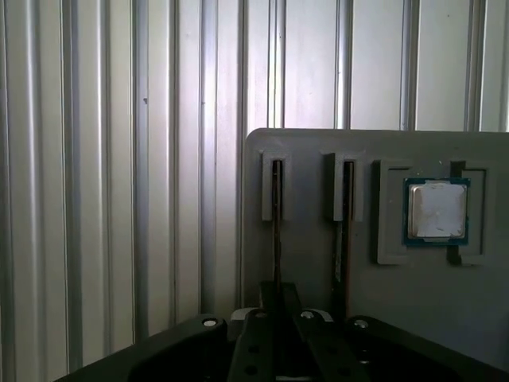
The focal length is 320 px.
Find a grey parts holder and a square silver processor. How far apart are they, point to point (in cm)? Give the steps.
Grey parts holder: pixel (444, 294), depth: about 18.3 cm
Square silver processor: pixel (437, 202), depth: about 16.8 cm
Offset across the image: about 5.6 cm
Depth offset = 18.3 - 16.8 = 1.5 cm
Total distance = sqrt(offset across the image^2 + depth offset^2) = sqrt(5.6^2 + 1.5^2) = 5.8 cm
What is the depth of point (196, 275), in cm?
18.7
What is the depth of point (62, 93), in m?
0.180
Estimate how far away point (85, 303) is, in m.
0.187
